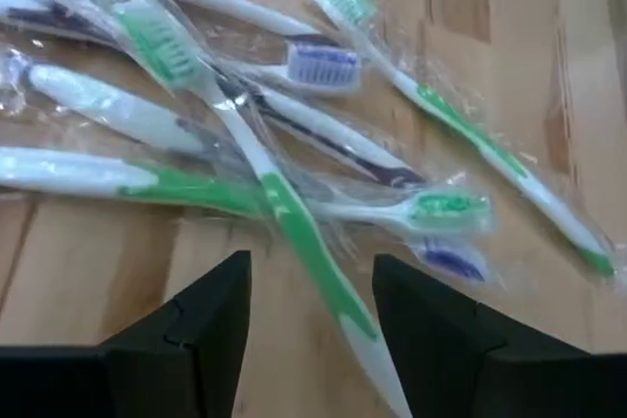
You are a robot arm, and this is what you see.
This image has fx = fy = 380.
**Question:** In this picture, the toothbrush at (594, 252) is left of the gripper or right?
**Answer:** right

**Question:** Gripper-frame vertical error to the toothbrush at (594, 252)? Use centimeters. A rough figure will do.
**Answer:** down 2

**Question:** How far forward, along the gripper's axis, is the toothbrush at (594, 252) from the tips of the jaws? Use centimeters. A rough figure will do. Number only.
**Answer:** 6

